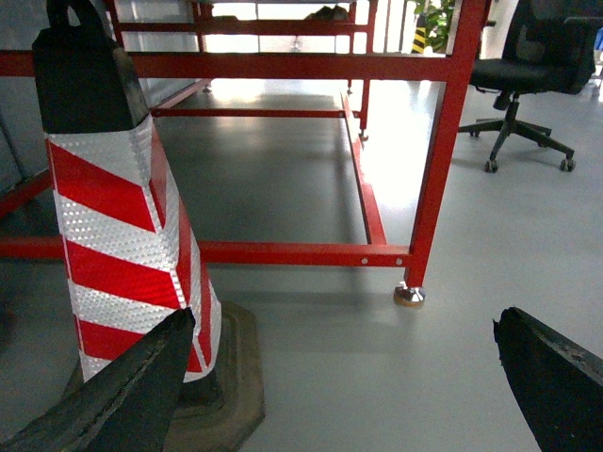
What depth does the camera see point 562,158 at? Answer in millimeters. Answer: It's about 1741 mm away.
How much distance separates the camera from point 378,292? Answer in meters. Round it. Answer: Approximately 0.95 m.
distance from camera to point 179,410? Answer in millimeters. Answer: Close to 626 mm.
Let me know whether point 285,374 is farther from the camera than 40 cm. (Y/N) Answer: Y
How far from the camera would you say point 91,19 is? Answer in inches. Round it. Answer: Roughly 16 in from the viewpoint.
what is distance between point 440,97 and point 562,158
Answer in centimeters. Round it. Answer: Roughly 143 cm in a straight line.
